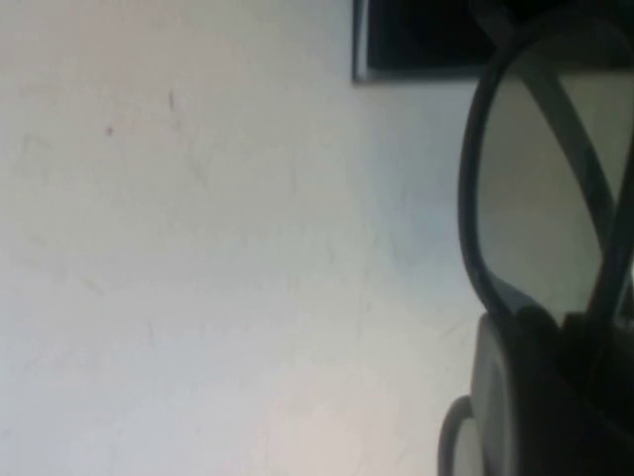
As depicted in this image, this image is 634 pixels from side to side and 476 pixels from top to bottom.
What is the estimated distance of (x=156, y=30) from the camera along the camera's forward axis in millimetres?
217

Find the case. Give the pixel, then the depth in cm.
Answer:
(416, 40), 21.2 cm

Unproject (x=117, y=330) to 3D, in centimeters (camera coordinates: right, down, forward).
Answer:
(-7.9, 3.7, 23.9)

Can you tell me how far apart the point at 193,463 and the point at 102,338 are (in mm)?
65

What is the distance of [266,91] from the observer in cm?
22.1

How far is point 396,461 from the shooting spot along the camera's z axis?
253mm

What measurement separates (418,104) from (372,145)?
0.02 metres

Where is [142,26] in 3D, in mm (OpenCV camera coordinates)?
(-62, -75, 216)

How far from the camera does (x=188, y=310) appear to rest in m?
0.24

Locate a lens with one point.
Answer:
(540,199)

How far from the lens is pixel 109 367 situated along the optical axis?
0.24 m

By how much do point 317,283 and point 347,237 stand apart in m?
0.02

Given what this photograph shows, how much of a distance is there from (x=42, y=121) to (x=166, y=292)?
0.253ft

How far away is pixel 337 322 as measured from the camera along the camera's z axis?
24.1cm

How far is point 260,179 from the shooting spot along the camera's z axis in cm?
22.8

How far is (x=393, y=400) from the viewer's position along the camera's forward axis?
0.25 meters
